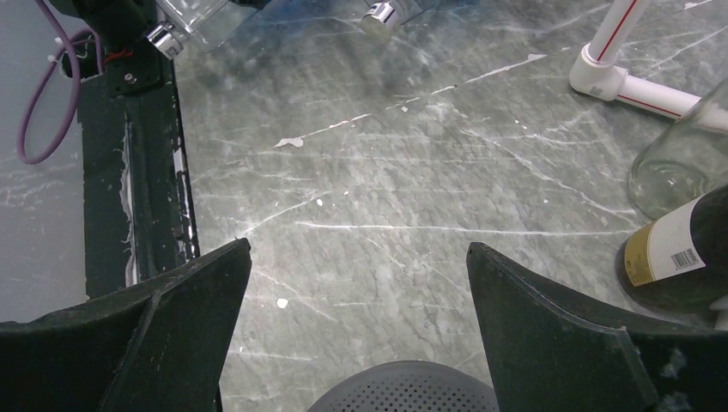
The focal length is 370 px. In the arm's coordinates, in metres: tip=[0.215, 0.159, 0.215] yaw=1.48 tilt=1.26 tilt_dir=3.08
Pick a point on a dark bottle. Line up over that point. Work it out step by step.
Dark bottle: pixel (670, 263)
Going straight down, the gripper lands at: (389, 311)
Offset right in the image ≈ 0.203 m
Offset up in the image ≈ 0.020 m
Image right, in the arm's axes = (cos(yaw), sin(yaw)) = (cos(1.48), sin(1.48)) = (0.091, 0.996)
Image up, in the arm's axes = (-sin(yaw), cos(yaw)) = (-0.996, 0.091)
Move = offset right * image right + offset up * image up = 0.203 * (0.091, 0.996) + 0.020 * (-0.996, 0.091) = (-0.001, 0.204) m
New position = tip + move = (0.215, 0.159) + (-0.001, 0.204) = (0.214, 0.363) m
Distance to move = sqrt((-0.001)^2 + 0.204^2) = 0.204 m
Lined up before moving (within 0.02 m)? 0.204 >= 0.02, so no
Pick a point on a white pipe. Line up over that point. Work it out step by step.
White pipe: pixel (640, 93)
Going straight down, the gripper lands at: (389, 311)
Offset right in the image ≈ 0.258 m
Offset up in the image ≈ 0.203 m
Image right, in the arm's axes = (cos(yaw), sin(yaw)) = (cos(1.48), sin(1.48)) = (0.091, 0.996)
Image up, in the arm's axes = (-sin(yaw), cos(yaw)) = (-0.996, 0.091)
Move = offset right * image right + offset up * image up = 0.258 * (0.091, 0.996) + 0.203 * (-0.996, 0.091) = (-0.179, 0.275) m
New position = tip + move = (0.215, 0.159) + (-0.179, 0.275) = (0.036, 0.434) m
Distance to move = sqrt((-0.179)^2 + 0.275^2) = 0.328 m
Lined up before moving (within 0.02 m)? 0.328 >= 0.02, so no
